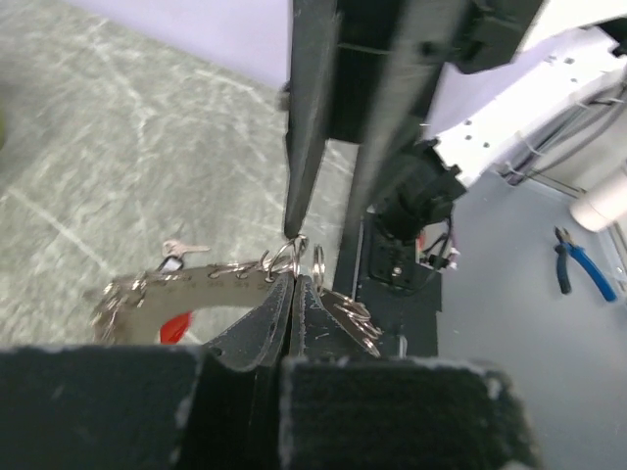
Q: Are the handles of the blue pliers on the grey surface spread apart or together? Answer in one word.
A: Apart
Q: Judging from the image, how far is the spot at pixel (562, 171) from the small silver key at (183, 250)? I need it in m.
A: Around 0.790 metres
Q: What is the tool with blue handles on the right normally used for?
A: Gripping or cutting wire
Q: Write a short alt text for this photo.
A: A gripper reaches toward metal hooks on a rack above a table, with another robot arm in the background.
